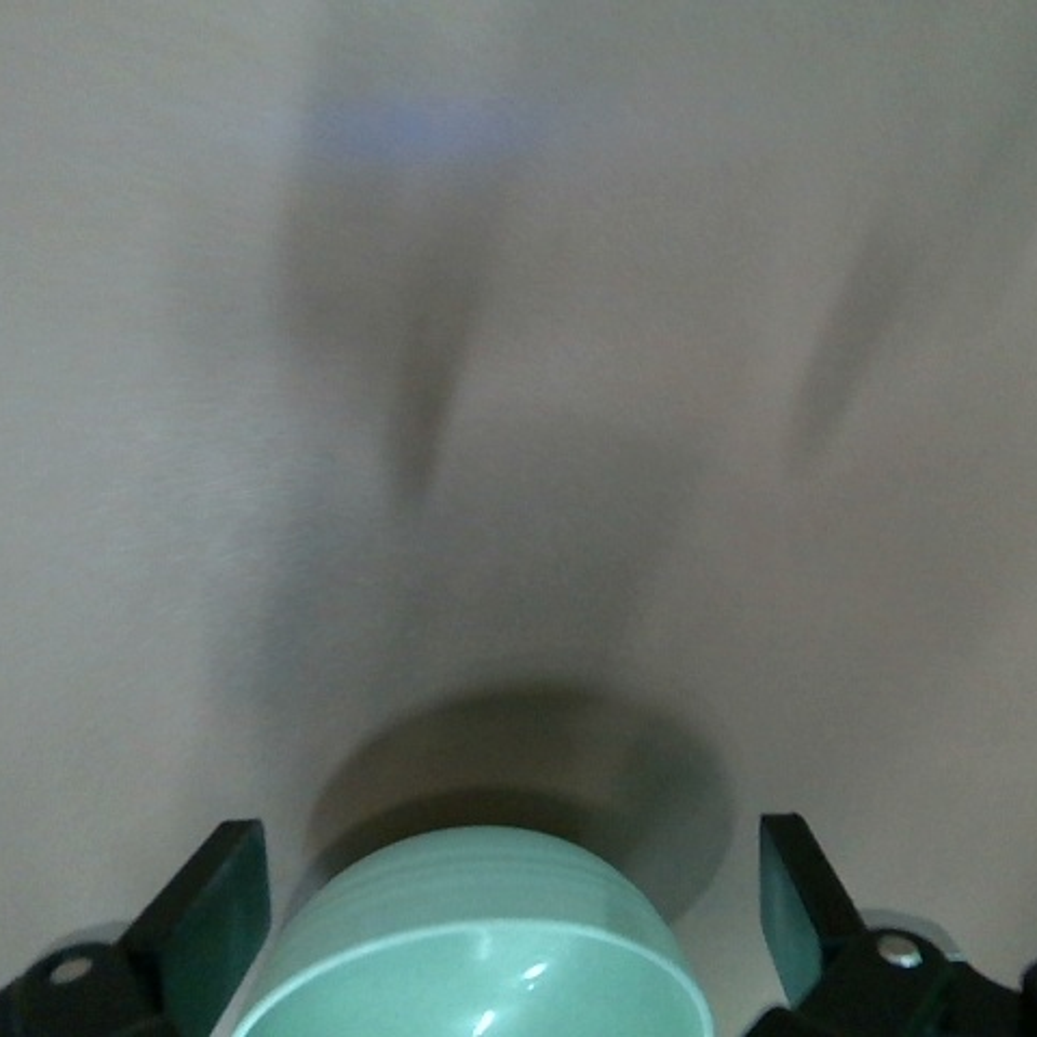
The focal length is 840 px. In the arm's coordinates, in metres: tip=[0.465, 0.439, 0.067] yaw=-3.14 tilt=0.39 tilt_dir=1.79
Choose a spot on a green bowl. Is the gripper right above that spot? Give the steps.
Green bowl: pixel (551, 955)
Where the gripper would land: (506, 621)
Error right in the picture: about 0.009 m
Error up in the picture: about -0.112 m
Picture right, in the arm's axes = (cos(yaw), sin(yaw)) = (cos(-3.14), sin(-3.14)) = (-1.000, -0.002)
Picture up, in the arm's axes = (-sin(yaw), cos(yaw)) = (0.002, -1.000)
Move = error right * picture right + error up * picture up = 0.009 * (-1.000, -0.002) + (-0.112) * (0.002, -1.000) = (-0.009, 0.112) m
Target = tip + move = (0.465, 0.439) + (-0.009, 0.112) = (0.456, 0.551) m
Distance to move = sqrt((-0.009)^2 + 0.112^2) = 0.112 m
Lined up (within 0.02 m)? 0.112 >= 0.02, so no
